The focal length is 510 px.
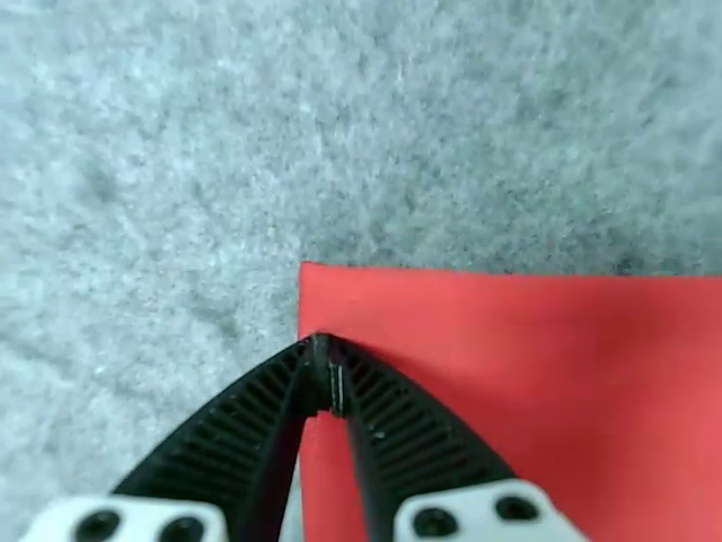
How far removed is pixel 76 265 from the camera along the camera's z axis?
0.147m

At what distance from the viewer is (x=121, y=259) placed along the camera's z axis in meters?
0.147

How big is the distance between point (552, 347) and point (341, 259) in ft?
0.202

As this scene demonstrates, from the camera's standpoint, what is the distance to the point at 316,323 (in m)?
0.138

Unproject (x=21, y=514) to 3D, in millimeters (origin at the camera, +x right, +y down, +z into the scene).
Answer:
(-104, 80, 163)

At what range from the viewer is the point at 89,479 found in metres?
0.161

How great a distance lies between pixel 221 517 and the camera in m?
0.074

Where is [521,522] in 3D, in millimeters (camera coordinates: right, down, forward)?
(25, 37, 75)

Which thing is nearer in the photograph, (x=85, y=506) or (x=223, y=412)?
(x=85, y=506)

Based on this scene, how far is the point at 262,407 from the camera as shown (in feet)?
0.330

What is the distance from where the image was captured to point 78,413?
6.18 inches

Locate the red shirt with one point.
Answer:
(542, 385)

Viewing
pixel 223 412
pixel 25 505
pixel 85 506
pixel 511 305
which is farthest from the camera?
pixel 25 505

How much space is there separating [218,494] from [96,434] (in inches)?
3.80

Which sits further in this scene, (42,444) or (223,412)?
(42,444)

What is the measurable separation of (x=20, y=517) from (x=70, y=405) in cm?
4.4

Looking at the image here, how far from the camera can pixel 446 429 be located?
9.5 cm
